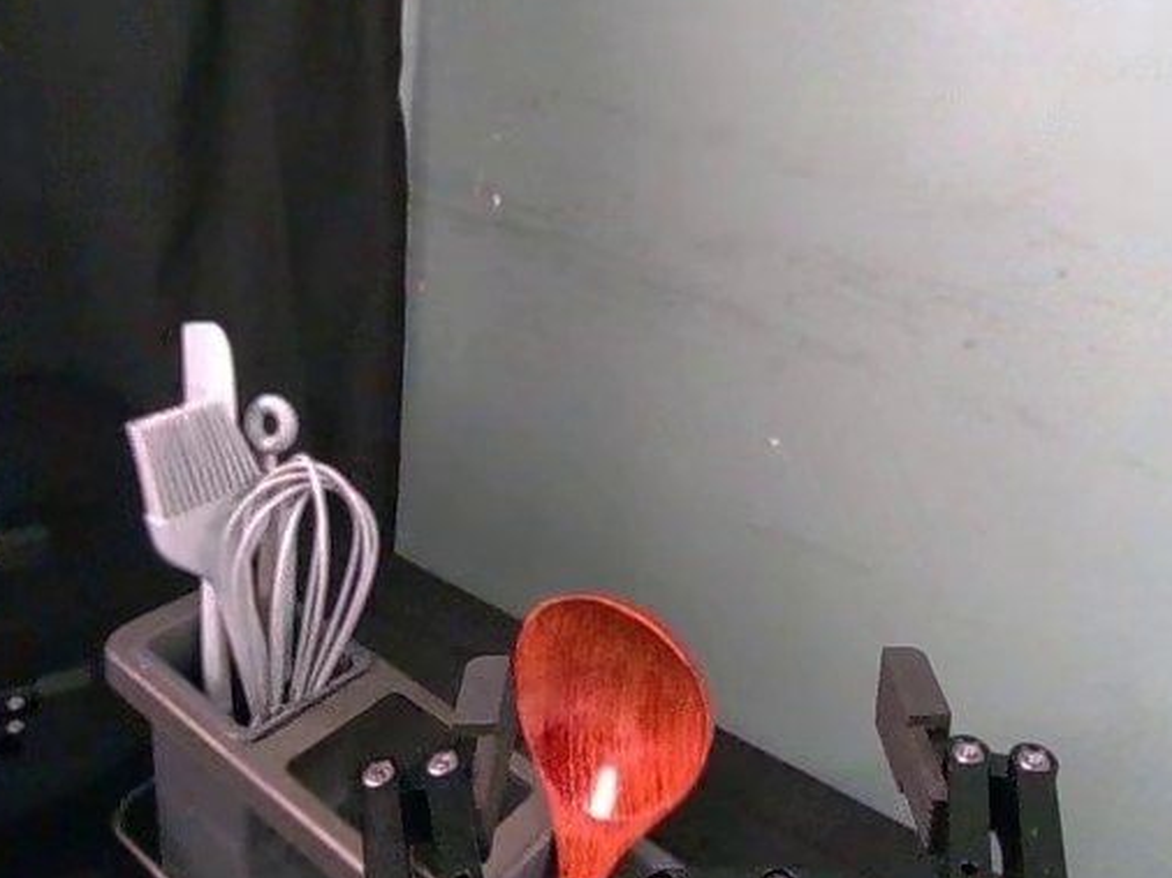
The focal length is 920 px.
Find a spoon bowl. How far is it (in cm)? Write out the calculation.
Pixel: (612, 691)
Edges: (588, 593), (644, 832)
Size in pixels = sqrt((644 - 588)^2 + (832 - 593)^2) = 245 px
Physical size ≈ 6.8 cm
Depth = focal length * physical size / size in pixels = 920 * 6.8 / 245 = 25.5 cm
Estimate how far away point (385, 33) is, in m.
0.858
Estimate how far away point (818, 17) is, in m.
0.696
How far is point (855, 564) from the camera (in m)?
0.800
